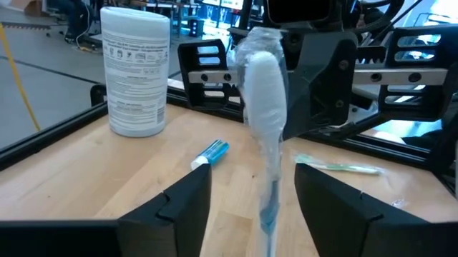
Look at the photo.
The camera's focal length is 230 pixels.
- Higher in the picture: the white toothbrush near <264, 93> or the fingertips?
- the white toothbrush near <264, 93>
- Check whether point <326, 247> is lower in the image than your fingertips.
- yes
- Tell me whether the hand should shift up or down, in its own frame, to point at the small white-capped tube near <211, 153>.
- down
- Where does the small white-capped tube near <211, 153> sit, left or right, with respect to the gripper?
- left
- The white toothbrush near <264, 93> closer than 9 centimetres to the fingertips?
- yes
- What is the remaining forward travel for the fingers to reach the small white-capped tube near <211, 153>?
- approx. 266 millimetres
